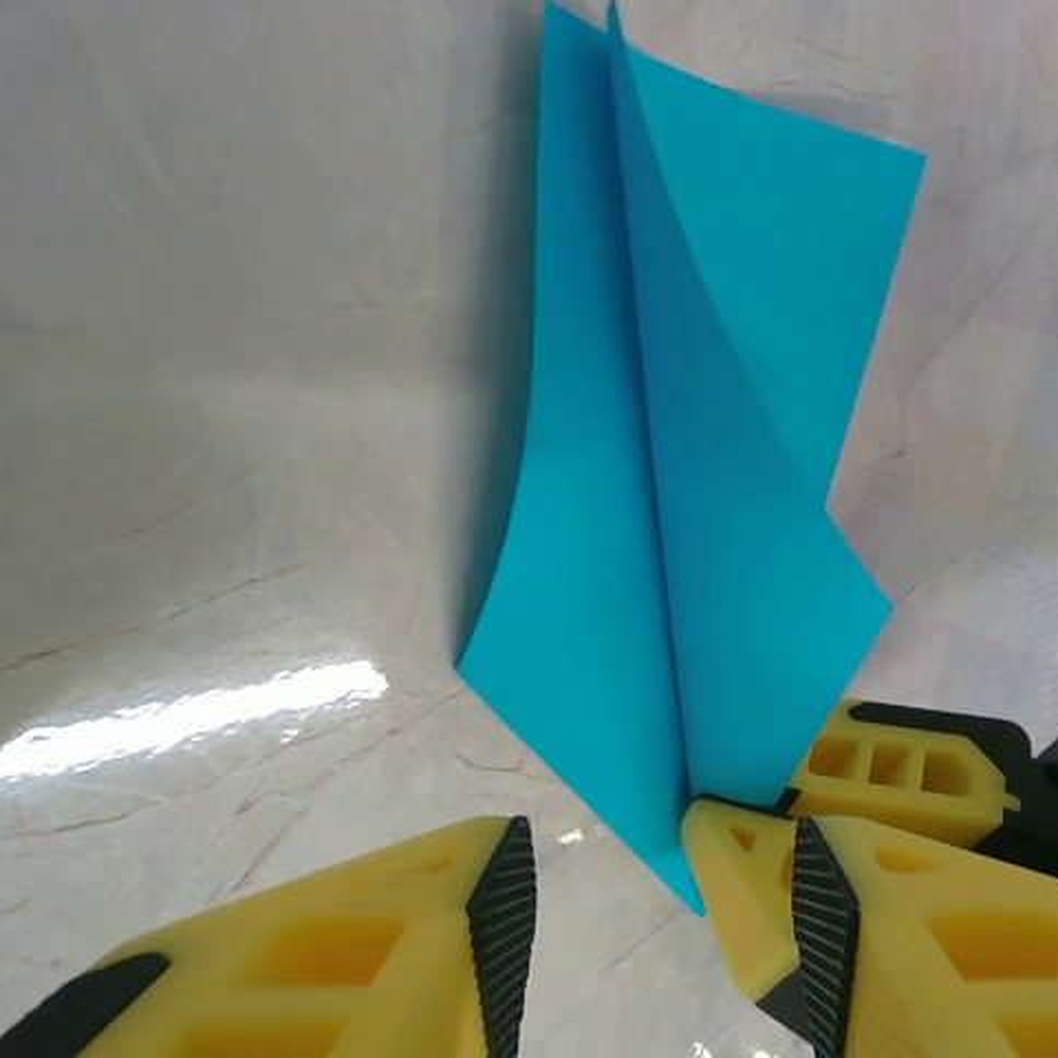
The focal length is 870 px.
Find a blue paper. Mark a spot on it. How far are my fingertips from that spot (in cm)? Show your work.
Where the fingertips would meet: pixel (662, 859), depth ≈ 9.3 cm
Blue paper: pixel (679, 618), depth ≈ 16.4 cm
Ahead = object depth − fingertip depth = 16.4 − 9.3 = 7.1 cm
Right of the fingertips ≈ 0.4 cm
Down from the fingertips ≈ -1.9 cm
Total distance = √(ahead² + right² + down²) = √(7.1² + 0.4² + (-1.9)²) = 7.4 cm
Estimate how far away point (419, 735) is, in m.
0.134
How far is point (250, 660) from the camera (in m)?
0.109
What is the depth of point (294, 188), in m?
0.094
